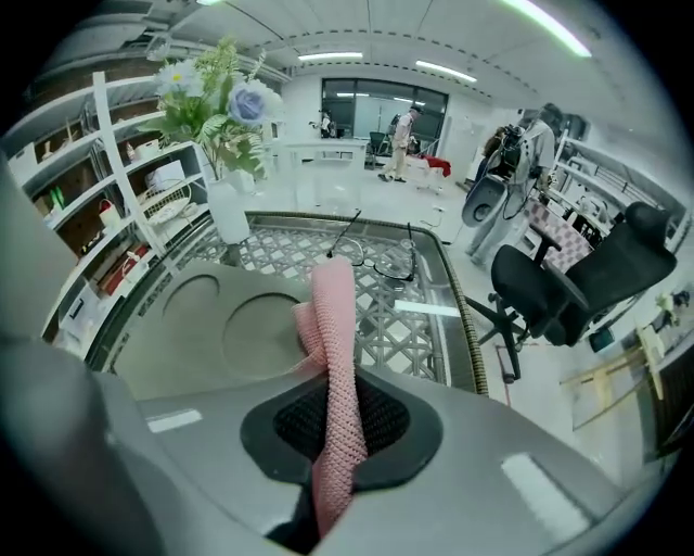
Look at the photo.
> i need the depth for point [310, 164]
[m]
About 1.235 metres.
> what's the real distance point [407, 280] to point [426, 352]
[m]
About 0.117 metres.
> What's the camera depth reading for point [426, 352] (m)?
About 0.184 metres.
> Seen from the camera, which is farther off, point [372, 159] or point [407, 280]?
Point [372, 159].
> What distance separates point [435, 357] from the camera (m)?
About 0.179 metres.
